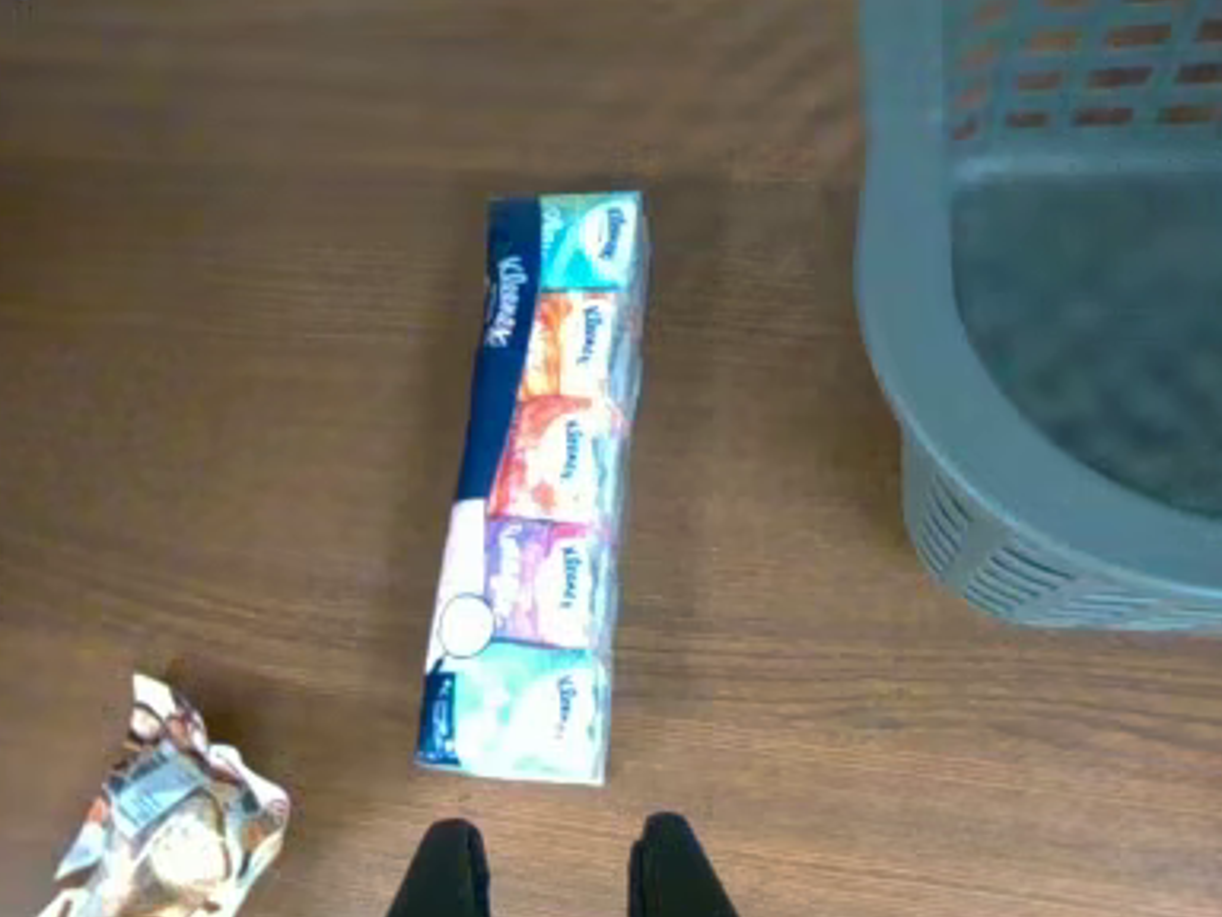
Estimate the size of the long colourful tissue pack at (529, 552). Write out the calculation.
True size ~ 26.7 cm
Opposite edges: (509, 778), (561, 195)
Size in the image = sqrt((561 - 509)**2 + (778 - 195)**2) = 585 px
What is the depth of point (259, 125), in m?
0.602
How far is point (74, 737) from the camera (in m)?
0.508
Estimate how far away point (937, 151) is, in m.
0.298
